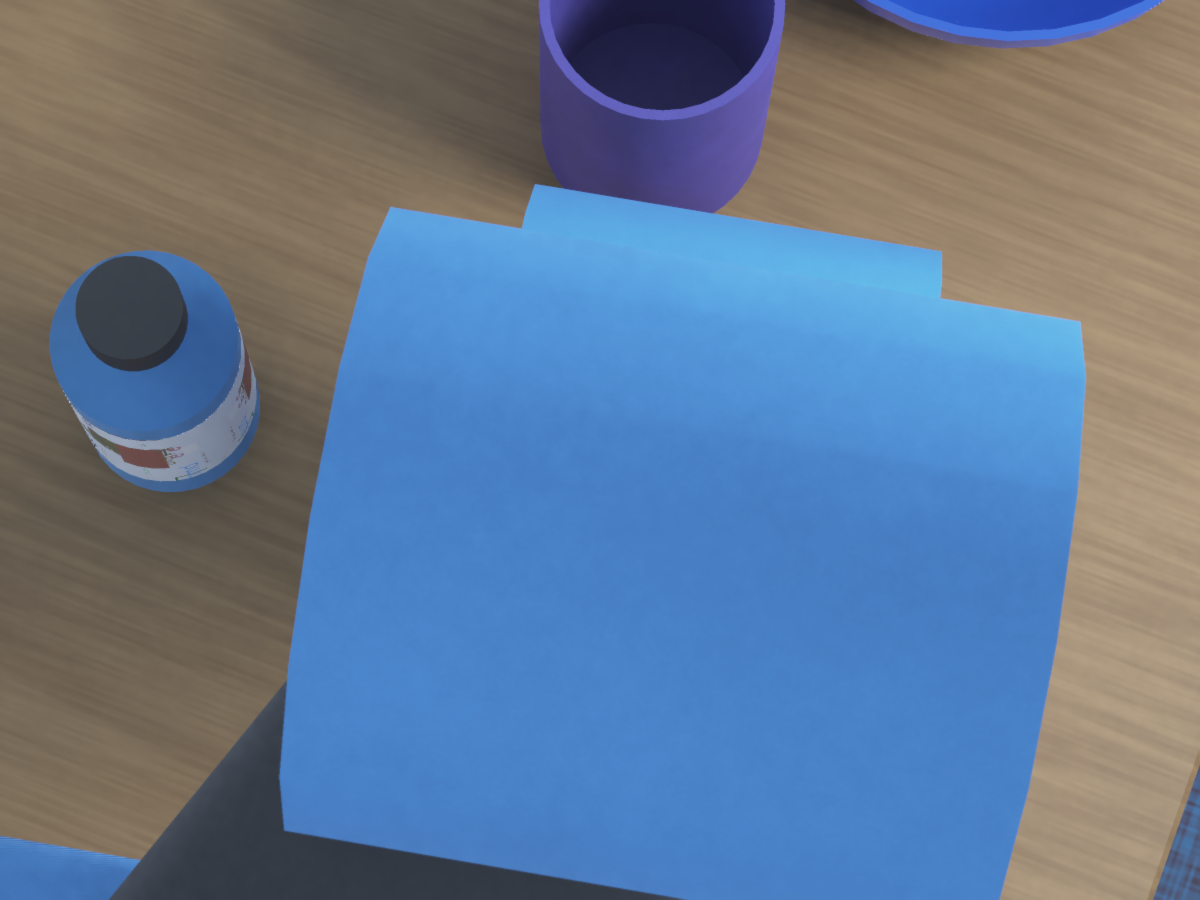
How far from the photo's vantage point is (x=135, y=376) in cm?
94.6

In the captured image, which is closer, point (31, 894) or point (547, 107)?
point (31, 894)

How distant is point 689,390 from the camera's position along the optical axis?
478 millimetres

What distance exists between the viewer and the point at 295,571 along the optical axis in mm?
1030

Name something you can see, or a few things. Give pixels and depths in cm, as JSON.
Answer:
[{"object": "bottle", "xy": [156, 370], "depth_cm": 94.6}]

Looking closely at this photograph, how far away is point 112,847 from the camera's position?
1009mm

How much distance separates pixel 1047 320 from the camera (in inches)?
19.87

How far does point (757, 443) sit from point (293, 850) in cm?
11.9

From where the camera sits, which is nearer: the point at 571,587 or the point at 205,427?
the point at 571,587

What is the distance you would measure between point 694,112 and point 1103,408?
0.584ft

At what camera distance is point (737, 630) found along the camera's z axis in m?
0.469

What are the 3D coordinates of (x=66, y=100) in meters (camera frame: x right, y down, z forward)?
(-0.169, -0.111, 1.065)

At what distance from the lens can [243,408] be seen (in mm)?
1005

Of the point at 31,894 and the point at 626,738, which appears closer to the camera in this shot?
the point at 626,738

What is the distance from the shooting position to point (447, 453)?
47.2cm

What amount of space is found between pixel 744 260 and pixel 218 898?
1.039 ft

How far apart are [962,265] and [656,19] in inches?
4.90

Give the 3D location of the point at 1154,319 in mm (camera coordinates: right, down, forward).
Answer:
(174, -41, 1053)
